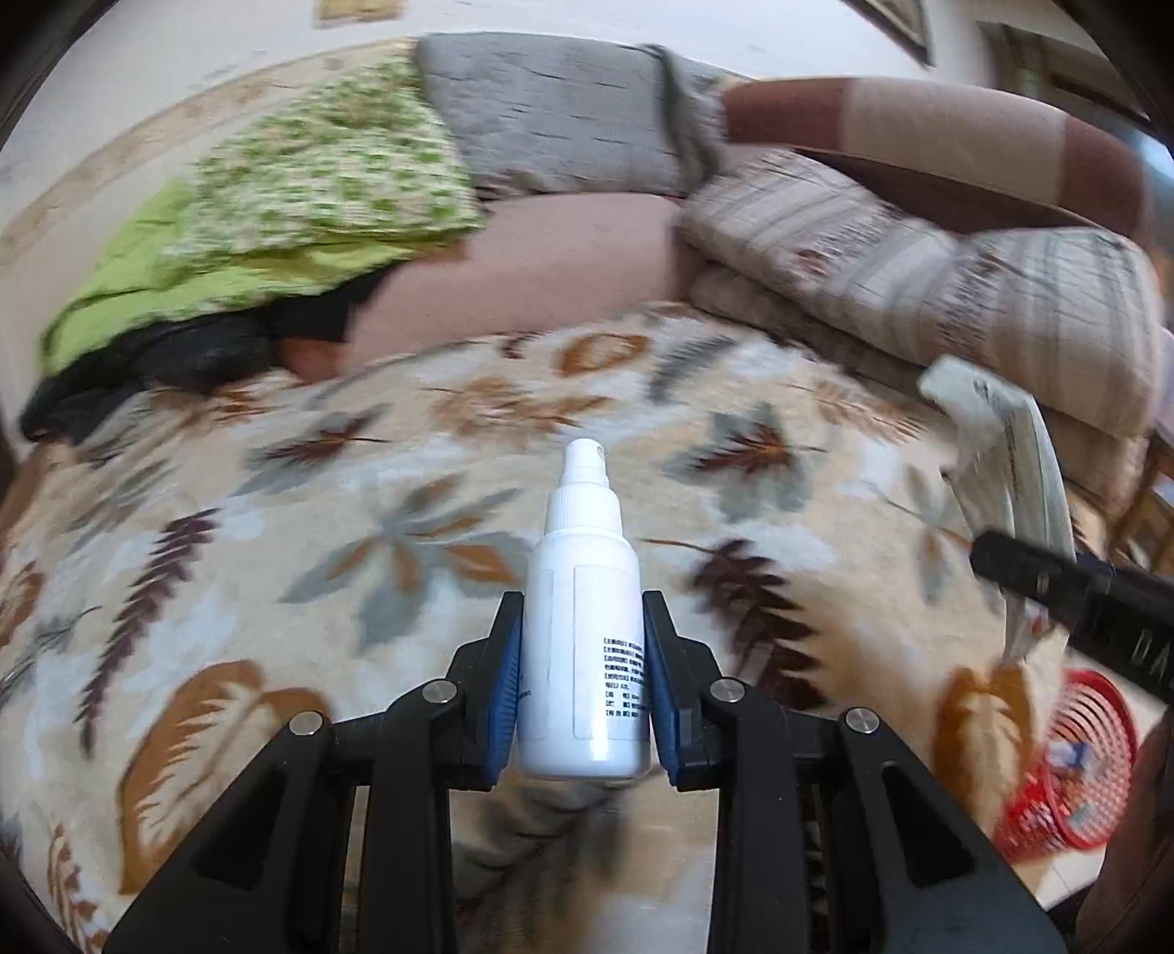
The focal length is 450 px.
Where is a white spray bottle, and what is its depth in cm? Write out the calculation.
Location: (582, 624)
Opposite edges: (524, 609), (643, 609)
Size in pixels = 643 − 524 = 119 px
Actual size ≈ 2.7 cm
Depth = focal length × actual size / size in pixels = 450 × 2.7 / 119 = 10.2 cm
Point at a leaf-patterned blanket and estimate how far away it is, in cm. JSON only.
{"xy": [331, 514], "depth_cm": 27.4}
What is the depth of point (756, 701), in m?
0.073
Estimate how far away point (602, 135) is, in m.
0.635
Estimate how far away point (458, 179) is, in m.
0.491
